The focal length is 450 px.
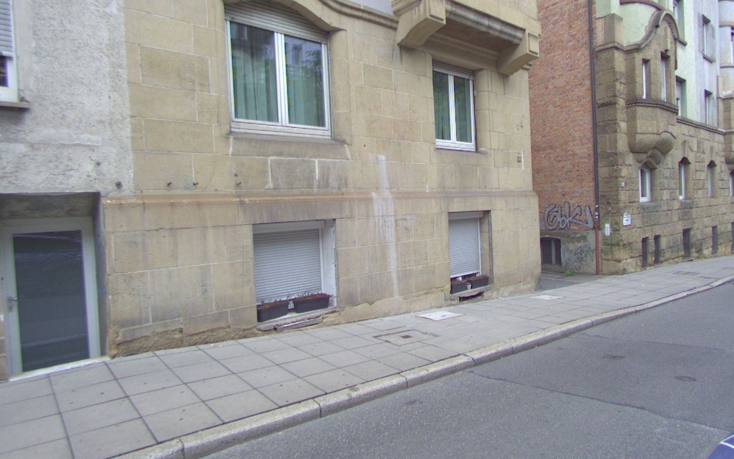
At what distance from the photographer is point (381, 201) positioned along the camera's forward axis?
773 cm

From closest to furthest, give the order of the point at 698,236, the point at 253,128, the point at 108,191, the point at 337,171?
the point at 108,191 → the point at 253,128 → the point at 337,171 → the point at 698,236

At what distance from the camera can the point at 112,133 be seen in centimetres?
522

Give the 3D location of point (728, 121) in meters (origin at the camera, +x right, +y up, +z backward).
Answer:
(17.96, 5.17, -21.90)

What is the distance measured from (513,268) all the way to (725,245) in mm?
17916

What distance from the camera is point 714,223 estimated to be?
66.5ft

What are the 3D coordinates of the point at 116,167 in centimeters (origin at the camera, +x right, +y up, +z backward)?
(-291, 70, -525)

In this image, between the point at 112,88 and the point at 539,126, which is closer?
the point at 112,88

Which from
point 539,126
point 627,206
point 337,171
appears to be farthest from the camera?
point 539,126

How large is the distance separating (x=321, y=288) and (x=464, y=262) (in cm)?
356

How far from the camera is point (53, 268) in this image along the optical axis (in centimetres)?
552

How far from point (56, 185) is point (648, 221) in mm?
16589

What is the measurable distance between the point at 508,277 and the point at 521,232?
113 cm

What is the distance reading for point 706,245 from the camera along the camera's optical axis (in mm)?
19425

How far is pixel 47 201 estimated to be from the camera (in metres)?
5.08

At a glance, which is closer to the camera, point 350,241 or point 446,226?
point 350,241

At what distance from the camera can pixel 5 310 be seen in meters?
5.14

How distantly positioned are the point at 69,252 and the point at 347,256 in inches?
147

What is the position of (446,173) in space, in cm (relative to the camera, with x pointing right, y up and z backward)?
(158, 106, -889)

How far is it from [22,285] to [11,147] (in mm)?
1640

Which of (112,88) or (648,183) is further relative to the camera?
(648,183)

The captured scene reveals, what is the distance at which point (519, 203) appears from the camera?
34.0 feet

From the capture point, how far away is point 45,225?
5433mm
